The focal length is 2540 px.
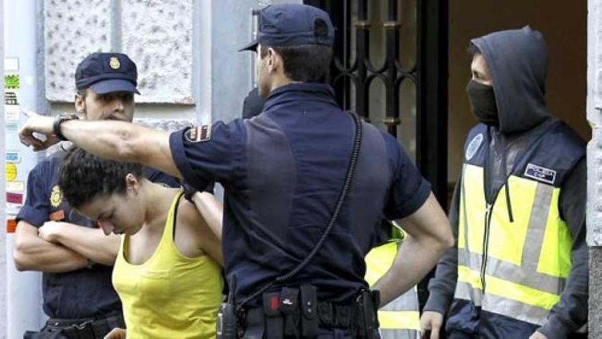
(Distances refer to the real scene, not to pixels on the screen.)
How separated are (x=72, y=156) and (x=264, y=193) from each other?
3.92 feet

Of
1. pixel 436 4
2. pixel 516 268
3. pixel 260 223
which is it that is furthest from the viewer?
pixel 436 4

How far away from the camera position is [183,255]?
24.6 ft

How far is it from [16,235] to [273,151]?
2.68 metres

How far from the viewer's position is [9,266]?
35.5ft

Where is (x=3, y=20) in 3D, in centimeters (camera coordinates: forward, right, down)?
(1111, -130, -65)

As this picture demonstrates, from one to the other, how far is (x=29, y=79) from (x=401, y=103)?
1604 millimetres

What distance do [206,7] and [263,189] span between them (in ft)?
12.6

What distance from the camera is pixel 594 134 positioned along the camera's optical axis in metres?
8.04

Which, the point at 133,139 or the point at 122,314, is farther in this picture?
the point at 122,314

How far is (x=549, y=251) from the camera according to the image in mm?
7826

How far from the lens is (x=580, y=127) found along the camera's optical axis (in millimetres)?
16109

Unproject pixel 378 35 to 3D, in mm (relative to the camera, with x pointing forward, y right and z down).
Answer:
(10430, 319, -547)

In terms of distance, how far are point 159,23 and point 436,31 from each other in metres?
1.21

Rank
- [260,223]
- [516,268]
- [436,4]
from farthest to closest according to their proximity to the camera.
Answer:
[436,4] → [516,268] → [260,223]

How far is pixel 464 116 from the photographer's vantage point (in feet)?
50.5

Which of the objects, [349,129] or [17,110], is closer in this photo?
[349,129]

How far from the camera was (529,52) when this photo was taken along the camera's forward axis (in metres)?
8.07

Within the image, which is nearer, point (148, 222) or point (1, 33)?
point (148, 222)

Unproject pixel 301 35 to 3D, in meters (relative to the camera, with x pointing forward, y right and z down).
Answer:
(6.76, 0.00, -0.36)

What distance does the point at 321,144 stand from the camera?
672cm

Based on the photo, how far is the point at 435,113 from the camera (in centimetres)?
1012

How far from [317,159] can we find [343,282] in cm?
35
